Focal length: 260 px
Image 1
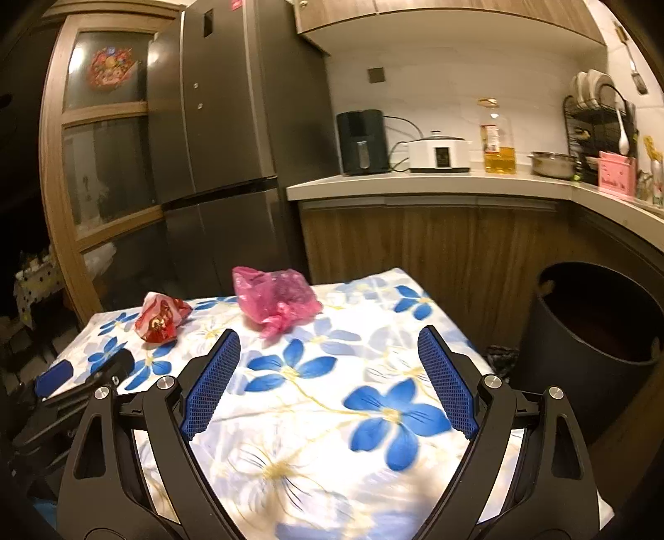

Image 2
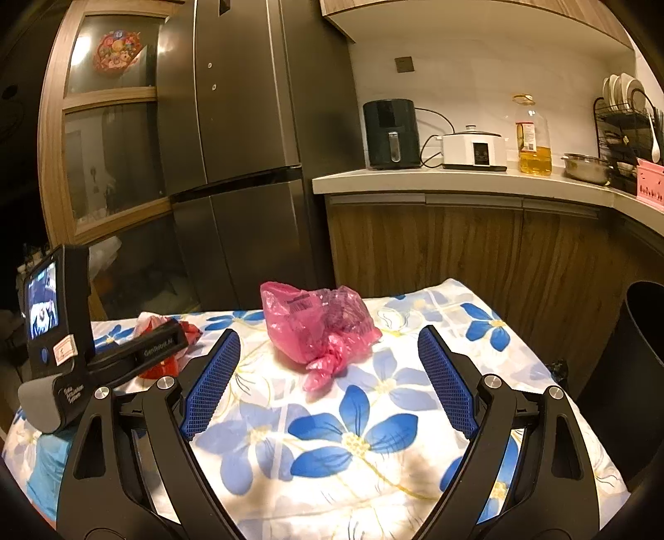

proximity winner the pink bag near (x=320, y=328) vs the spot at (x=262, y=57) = The pink bag near (x=320, y=328)
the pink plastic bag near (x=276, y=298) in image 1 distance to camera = 331 millimeters
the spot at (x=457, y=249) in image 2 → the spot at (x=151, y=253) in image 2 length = 1298 millimeters
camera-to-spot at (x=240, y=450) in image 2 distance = 152 millimeters
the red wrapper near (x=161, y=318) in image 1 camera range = 301 millimeters
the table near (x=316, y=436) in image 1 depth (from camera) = 177 millimeters
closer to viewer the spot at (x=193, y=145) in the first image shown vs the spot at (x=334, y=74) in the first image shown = The spot at (x=193, y=145) in the first image shown
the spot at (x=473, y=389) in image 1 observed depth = 68 millimeters
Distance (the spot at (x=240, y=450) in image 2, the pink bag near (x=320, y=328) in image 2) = 132 millimeters
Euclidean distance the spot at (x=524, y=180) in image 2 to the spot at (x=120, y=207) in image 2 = 1517 millimeters
